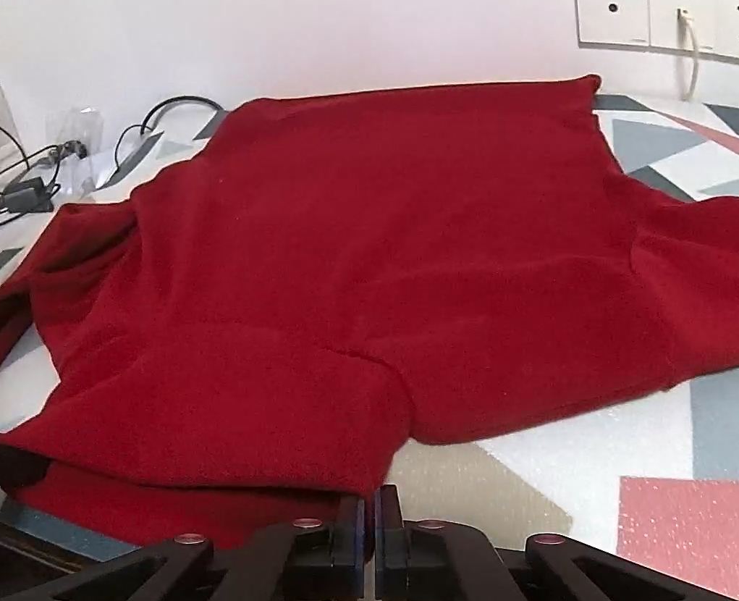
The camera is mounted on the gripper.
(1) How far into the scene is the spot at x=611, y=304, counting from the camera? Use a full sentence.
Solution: The spot at x=611, y=304 is at a depth of 26.2 centimetres.
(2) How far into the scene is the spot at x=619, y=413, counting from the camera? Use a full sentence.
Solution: The spot at x=619, y=413 is at a depth of 22.4 centimetres.
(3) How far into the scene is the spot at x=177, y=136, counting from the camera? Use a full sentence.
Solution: The spot at x=177, y=136 is at a depth of 69.4 centimetres.
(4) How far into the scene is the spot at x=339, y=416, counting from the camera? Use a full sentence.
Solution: The spot at x=339, y=416 is at a depth of 22.3 centimetres.
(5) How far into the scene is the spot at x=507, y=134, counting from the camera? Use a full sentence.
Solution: The spot at x=507, y=134 is at a depth of 48.4 centimetres.
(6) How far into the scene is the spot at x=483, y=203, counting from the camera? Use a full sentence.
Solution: The spot at x=483, y=203 is at a depth of 37.9 centimetres.
